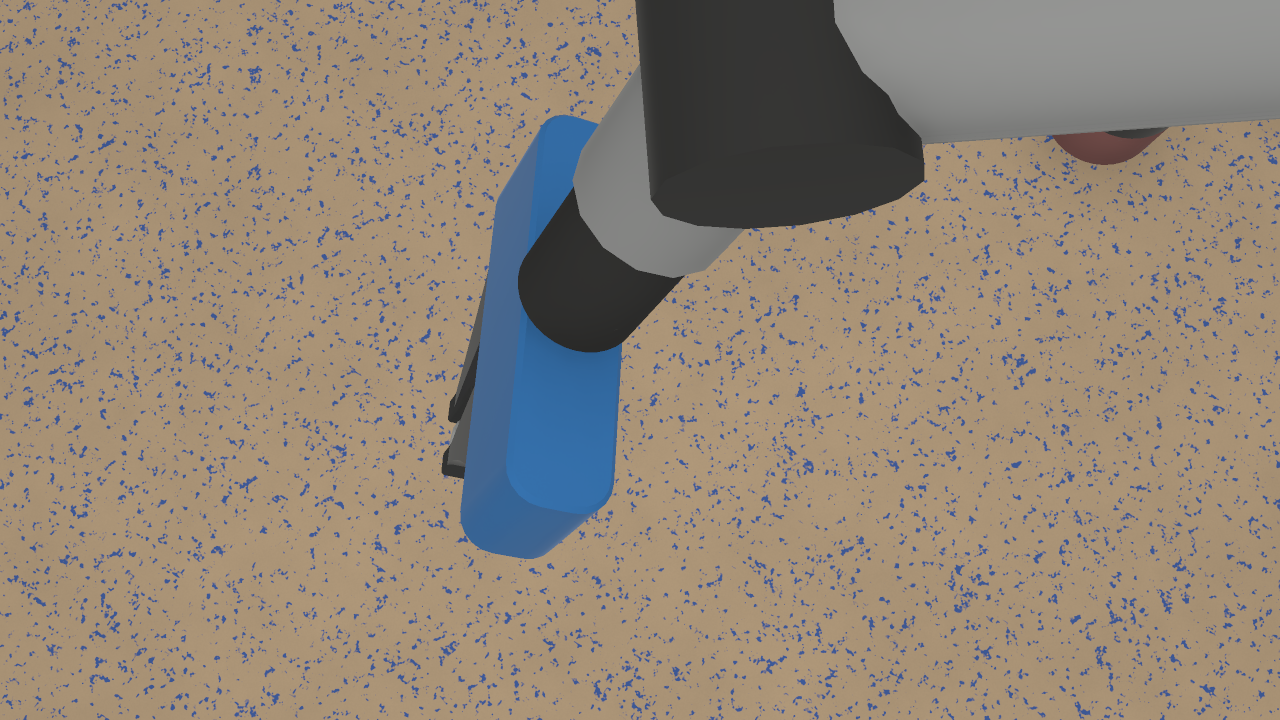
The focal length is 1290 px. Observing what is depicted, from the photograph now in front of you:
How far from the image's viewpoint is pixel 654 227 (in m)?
0.34

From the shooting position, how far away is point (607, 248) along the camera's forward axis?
1.154ft

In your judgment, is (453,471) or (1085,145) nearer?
(453,471)

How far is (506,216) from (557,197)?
0.03 m

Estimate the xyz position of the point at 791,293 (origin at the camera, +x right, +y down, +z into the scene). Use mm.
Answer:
(77, -34, 660)

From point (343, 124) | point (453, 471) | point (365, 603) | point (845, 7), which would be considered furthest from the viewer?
point (343, 124)

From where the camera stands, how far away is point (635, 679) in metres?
0.63

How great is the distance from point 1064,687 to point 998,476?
10.6 centimetres

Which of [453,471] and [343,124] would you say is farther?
[343,124]

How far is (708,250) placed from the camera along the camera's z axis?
348 mm

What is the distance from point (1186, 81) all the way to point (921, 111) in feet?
0.17

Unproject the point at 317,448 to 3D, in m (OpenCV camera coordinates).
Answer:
(-0.162, 0.044, 0.648)

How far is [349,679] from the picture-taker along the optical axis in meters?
0.63

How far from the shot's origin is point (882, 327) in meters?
0.66

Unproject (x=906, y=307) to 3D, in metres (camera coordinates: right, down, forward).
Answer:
(0.136, -0.027, 0.658)

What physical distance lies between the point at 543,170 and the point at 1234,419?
1.328 feet

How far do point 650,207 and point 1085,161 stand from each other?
41.4 centimetres

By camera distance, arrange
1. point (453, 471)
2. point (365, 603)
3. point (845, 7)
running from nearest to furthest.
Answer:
point (845, 7), point (453, 471), point (365, 603)

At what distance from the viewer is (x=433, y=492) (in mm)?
644

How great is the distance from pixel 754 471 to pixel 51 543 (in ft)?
1.15

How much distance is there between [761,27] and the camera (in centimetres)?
27.7

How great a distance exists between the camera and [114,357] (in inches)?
25.85
